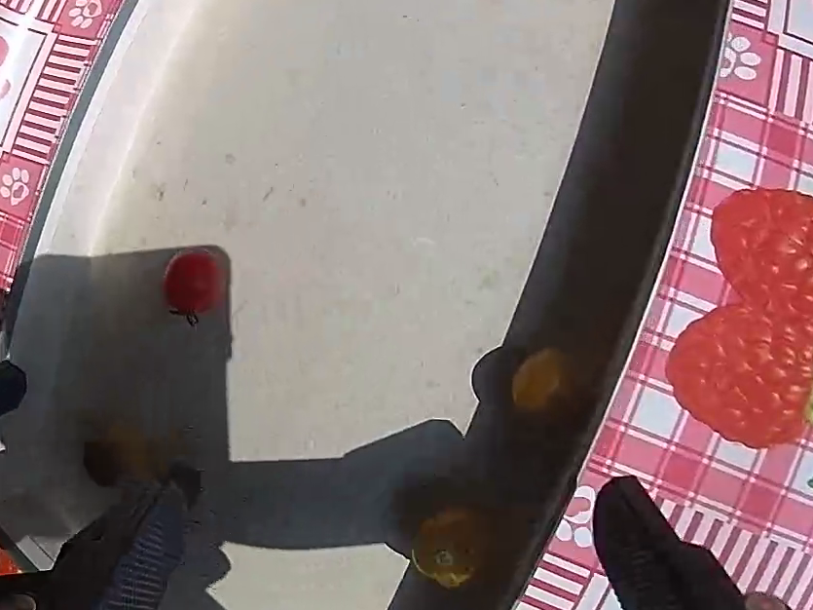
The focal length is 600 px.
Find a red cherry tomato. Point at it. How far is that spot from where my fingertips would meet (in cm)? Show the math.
Where the fingertips would meet: pixel (393, 490), depth ≈ 12.9 cm
Red cherry tomato: pixel (195, 283), depth ≈ 19.0 cm
Forward = object depth - fingertip depth = 19.0 - 12.9 = 6.1 cm
Right of the fingertips ≈ -6.5 cm
Down from the fingertips ≈ -5.0 cm
Distance = sqrt(forward^2 + right^2 + down^2) = sqrt(6.1^2 + (-6.5)^2 + (-5.0)^2) = 10.2 cm
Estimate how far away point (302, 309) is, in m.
0.196
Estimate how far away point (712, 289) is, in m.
0.156
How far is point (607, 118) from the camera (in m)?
0.166
